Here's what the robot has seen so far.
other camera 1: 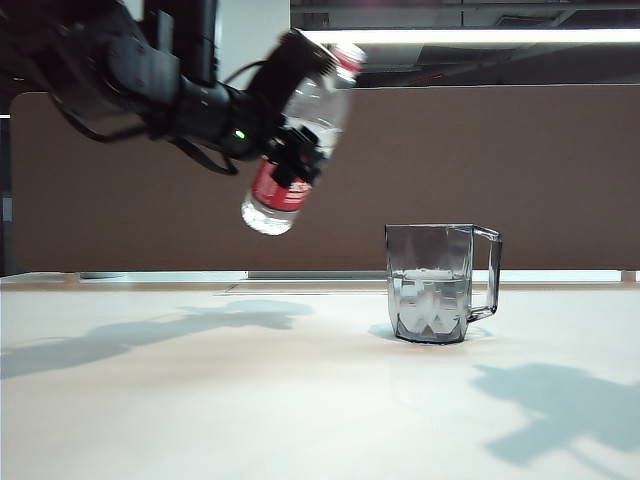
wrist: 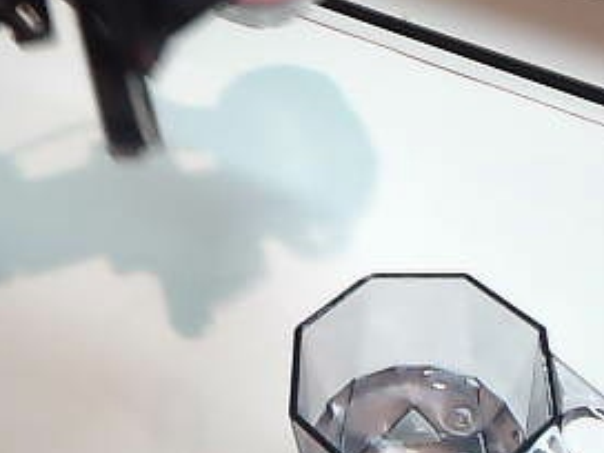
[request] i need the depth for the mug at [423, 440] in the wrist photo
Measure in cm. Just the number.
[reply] 37.1
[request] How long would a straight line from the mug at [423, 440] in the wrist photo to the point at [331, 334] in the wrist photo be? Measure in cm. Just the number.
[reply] 7.6
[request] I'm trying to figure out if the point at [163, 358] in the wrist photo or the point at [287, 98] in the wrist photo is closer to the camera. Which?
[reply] point at [163, 358] in the wrist photo
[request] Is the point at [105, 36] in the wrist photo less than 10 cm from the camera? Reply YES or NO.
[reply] NO
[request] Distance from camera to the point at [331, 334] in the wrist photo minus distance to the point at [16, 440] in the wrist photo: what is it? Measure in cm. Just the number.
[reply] -8.8
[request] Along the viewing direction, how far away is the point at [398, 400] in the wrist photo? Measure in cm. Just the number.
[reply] 35.6
